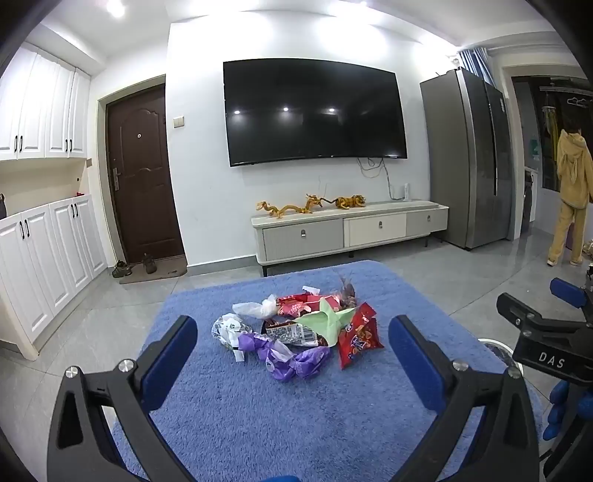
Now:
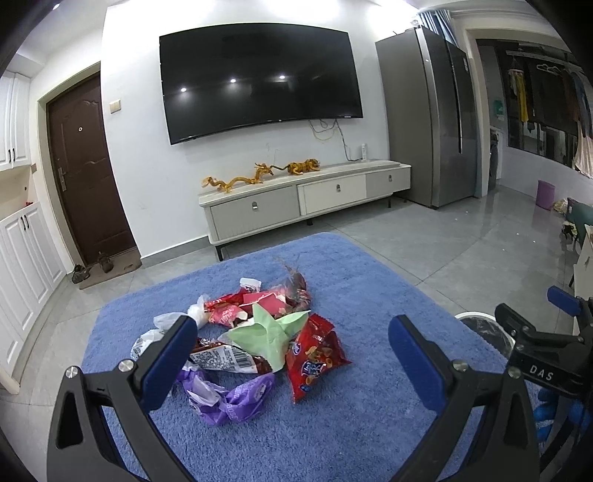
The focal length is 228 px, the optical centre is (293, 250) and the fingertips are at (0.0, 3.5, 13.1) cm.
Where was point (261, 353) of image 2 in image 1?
[321, 334]
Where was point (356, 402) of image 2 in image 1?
[385, 372]
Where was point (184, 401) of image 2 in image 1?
[255, 365]
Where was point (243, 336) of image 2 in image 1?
[307, 322]
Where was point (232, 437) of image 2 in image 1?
[293, 390]
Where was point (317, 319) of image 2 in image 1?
[366, 306]
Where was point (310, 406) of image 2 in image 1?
[352, 372]
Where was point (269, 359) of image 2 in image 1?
[327, 337]
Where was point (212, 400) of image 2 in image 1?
[287, 357]
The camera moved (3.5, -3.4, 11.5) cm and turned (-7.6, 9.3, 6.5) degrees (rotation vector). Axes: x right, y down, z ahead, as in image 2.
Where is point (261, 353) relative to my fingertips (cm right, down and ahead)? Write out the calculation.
Same point in image 1: (321, 334)
Lens distortion: small
With the camera's turn undone = (321, 334) rotated by (7.6, -9.3, -6.5) degrees = (291, 299)
Shift in y = 299 - 353 = -54 px
Pixels from centre = 299 - 250 = 49 px
Depth = (focal length * move down - pixels from centre * move ahead) / shift = (228 * (-3.4) - 49 * 11.5) / (-54) = (-775.2 - 563.5) / (-54) = -1338.7 / (-54) = 24.8 cm
Right of the camera: about -3.8 cm
Down from the camera: about 12.2 cm
Offset = (right, down, depth) - fingertips = (-3.8, 12.2, 24.8) - (0.0, 3.5, 13.1) = (-3.8, 8.7, 11.7) cm
If I closed now, would that point be between the fingertips? no
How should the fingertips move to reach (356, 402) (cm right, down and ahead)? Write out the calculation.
Same point in image 1: (385, 372)
Lens distortion: too large to triangulate
Depth: about 18.5 cm
Right of the camera: about 6.4 cm
Down from the camera: about 15.3 cm
Offset = (right, down, depth) - fingertips = (6.4, 15.3, 18.5) - (0.0, 3.5, 13.1) = (6.4, 11.8, 5.4) cm
If I closed now, would that point be between the fingertips? no
